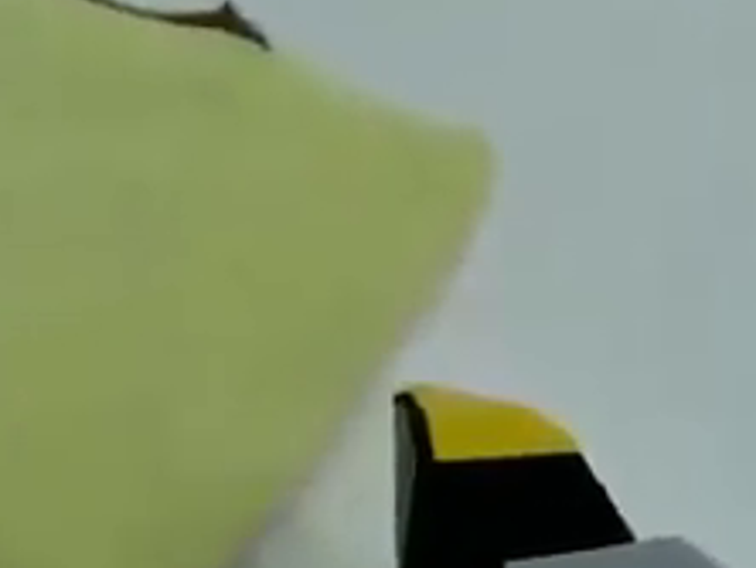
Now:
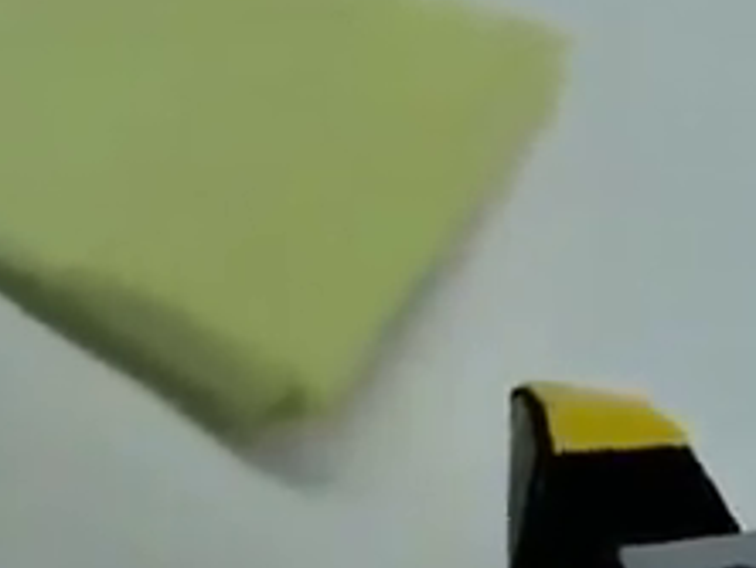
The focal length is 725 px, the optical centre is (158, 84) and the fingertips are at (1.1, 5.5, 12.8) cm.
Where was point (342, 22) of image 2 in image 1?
[202, 117]
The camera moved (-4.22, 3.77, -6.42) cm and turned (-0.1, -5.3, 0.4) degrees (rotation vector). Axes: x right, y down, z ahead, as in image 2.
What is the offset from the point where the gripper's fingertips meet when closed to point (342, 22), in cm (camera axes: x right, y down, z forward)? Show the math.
In image 1: (202, 117)
Lens distortion: small
With the camera's turn undone = (202, 117) rotated by (0.1, 5.3, -0.4) degrees = (270, 116)
Disparity in y = 116 − 22 = 94 px
Pixels from centre = 116 − 84 = 32 px
Depth = (focal length × move down − pixels from centre × move ahead) / disparity = (725 × 3.77 − 32 × (-6.42)) / 94 = (2733.25 − (-205.44)) / 94 = 2938.69 / 94 = 31.3 cm
Right of the camera ≈ 8.1 cm
Down from the camera ≈ -2.8 cm
Offset = (right, down, depth) − fingertips = (8.1, -2.8, 31.3) − (1.1, 5.5, 12.8) = (7.0, -8.3, 18.5) cm
Between the fingers? no
